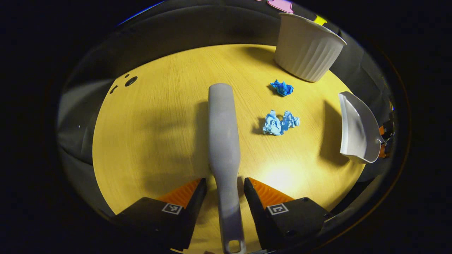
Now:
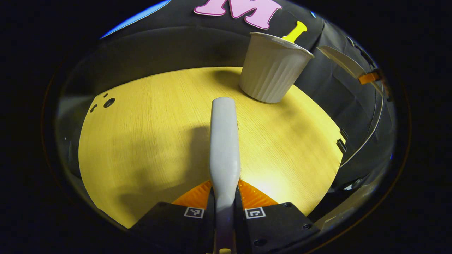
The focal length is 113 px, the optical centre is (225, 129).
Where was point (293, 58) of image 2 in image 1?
moved
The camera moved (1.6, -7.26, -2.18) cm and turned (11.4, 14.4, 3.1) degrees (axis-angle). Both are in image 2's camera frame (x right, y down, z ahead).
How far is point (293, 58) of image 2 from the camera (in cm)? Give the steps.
Match in image 1: it moved, so can't triangulate
Depth ≈ 18.1 cm
